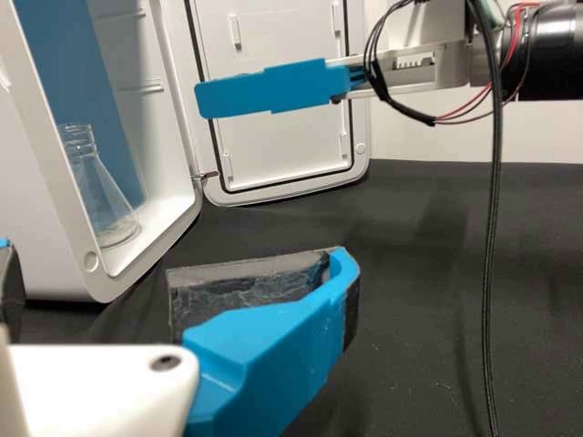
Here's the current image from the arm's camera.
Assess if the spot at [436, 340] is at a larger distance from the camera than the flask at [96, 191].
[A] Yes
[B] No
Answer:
B
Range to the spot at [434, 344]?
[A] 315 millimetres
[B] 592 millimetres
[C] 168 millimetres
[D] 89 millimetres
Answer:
A
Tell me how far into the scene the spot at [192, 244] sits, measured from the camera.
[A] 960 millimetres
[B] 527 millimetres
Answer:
B
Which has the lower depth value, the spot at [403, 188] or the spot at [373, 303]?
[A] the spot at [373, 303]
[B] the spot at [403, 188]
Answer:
A
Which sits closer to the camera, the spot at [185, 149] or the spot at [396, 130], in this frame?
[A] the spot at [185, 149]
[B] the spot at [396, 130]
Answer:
A
